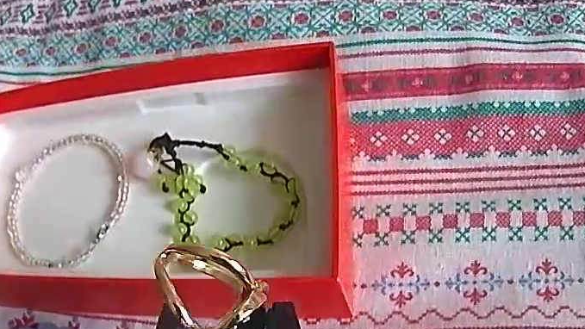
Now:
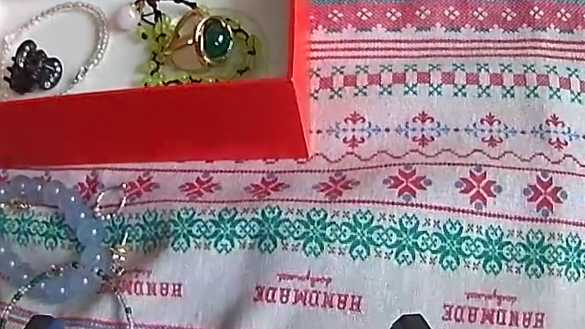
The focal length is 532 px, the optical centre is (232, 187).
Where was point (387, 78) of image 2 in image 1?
[437, 222]
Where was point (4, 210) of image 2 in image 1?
out of view
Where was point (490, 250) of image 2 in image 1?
out of view
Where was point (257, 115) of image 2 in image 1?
[298, 298]
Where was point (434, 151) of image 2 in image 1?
[487, 310]
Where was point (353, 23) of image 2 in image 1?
[398, 149]
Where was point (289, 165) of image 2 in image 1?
[331, 327]
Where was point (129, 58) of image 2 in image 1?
[152, 213]
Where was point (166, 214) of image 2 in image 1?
out of view
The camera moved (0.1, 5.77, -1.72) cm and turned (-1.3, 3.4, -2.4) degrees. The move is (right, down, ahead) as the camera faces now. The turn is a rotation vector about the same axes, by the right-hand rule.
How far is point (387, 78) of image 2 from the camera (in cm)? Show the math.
In image 1: (437, 222)
Lens distortion: too large to triangulate
Depth: about 21.3 cm
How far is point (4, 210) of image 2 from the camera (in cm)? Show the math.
In image 1: out of view, so can't triangulate
Depth: about 23.0 cm
